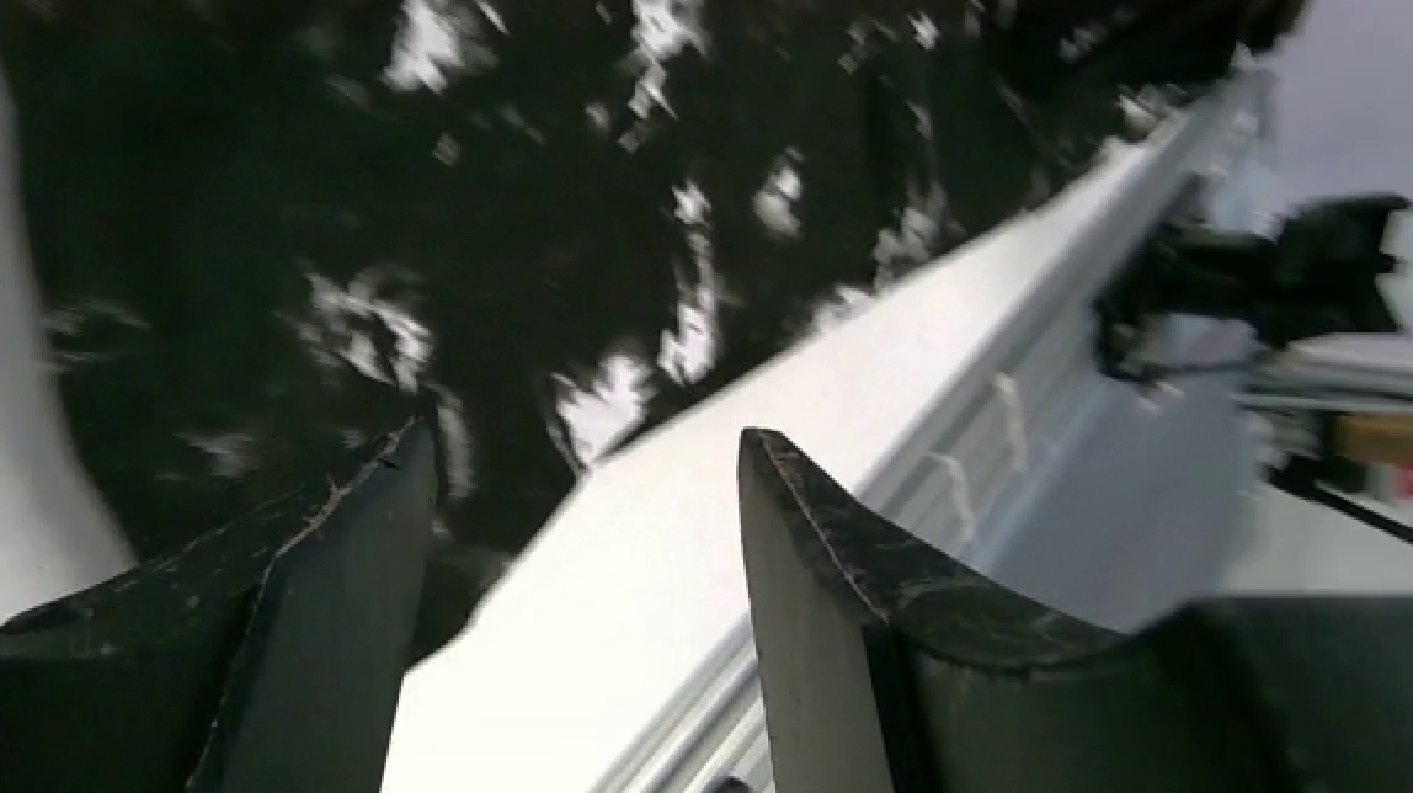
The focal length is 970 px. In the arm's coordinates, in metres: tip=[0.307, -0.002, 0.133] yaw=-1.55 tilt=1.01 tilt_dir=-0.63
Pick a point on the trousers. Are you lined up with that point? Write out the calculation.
Trousers: pixel (587, 114)
Going straight down, the gripper lands at: (322, 377)
Gap right in the image ~ 0.090 m
Gap up in the image ~ 0.062 m
Image right, in the arm's axes = (cos(yaw), sin(yaw)) = (cos(-1.55), sin(-1.55)) = (0.021, -1.000)
Image up, in the arm's axes = (-sin(yaw), cos(yaw)) = (1.000, 0.021)
Move = gap right * image right + gap up * image up = 0.090 * (0.021, -1.000) + 0.062 * (1.000, 0.021) = (0.064, -0.089) m
New position = tip + move = (0.307, -0.002) + (0.064, -0.089) = (0.371, -0.091) m
Distance to move = sqrt(0.064**2 + (-0.089)**2) = 0.110 m
Lined up (within 0.02 m)? 0.110 >= 0.02, so no
